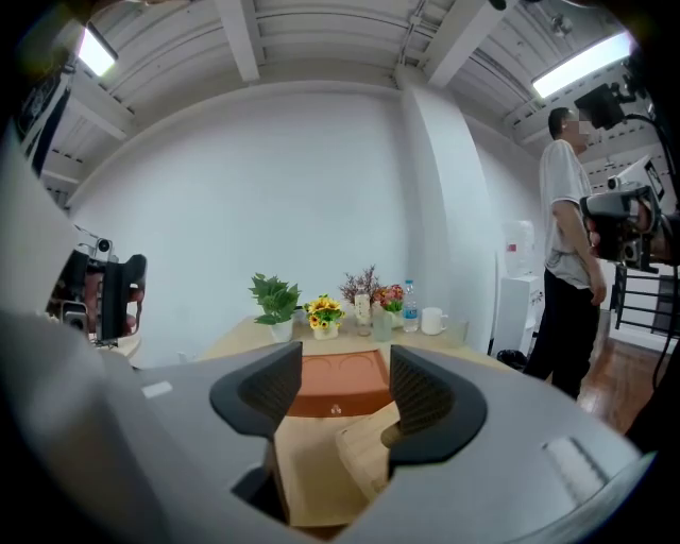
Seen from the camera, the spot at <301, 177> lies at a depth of 104.7 cm.
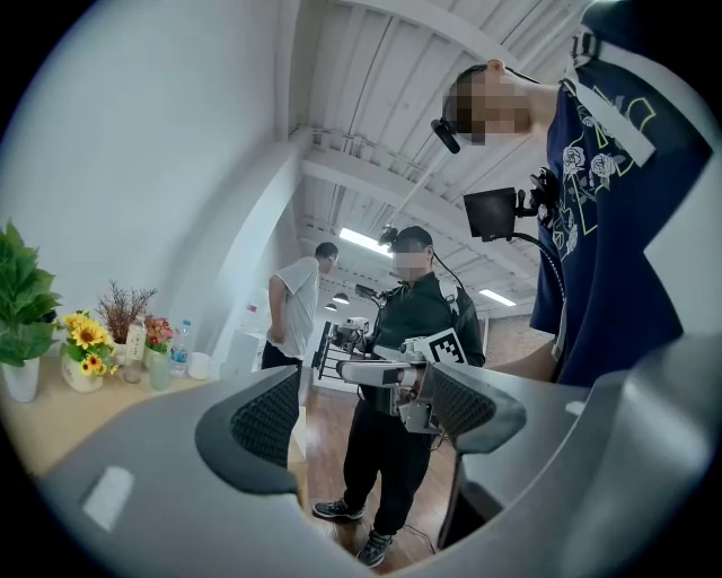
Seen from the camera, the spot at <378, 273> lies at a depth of 458.6 cm.
